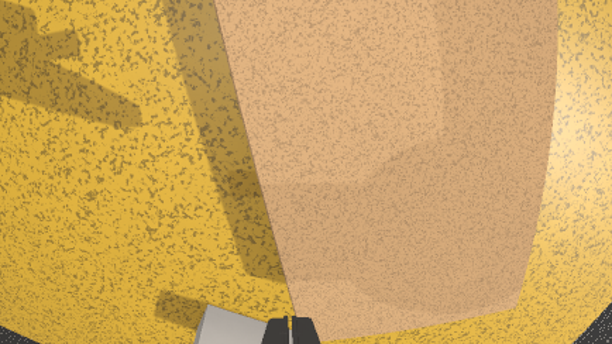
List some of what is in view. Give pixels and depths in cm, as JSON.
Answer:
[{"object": "box", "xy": [394, 117], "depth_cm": 14.3}]

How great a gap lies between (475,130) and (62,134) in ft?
0.694

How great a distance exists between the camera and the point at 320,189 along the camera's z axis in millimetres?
157

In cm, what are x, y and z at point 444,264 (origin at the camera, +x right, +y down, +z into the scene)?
(6.8, 4.4, 17.8)

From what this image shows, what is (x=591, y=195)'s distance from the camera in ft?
0.700

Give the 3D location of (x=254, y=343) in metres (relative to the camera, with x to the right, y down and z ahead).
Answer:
(-0.034, 0.115, 0.242)

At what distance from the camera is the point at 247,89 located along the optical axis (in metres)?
0.137

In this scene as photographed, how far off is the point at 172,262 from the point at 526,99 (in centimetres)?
21.9

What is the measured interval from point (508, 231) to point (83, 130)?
0.748ft

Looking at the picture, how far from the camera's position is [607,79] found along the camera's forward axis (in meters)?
0.176

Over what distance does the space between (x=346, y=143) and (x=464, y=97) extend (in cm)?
4.9

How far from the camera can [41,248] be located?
9.18 inches

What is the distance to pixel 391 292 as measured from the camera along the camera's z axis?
0.186 m

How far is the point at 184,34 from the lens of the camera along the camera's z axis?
0.557 ft

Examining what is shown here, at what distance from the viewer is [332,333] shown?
7.94 inches
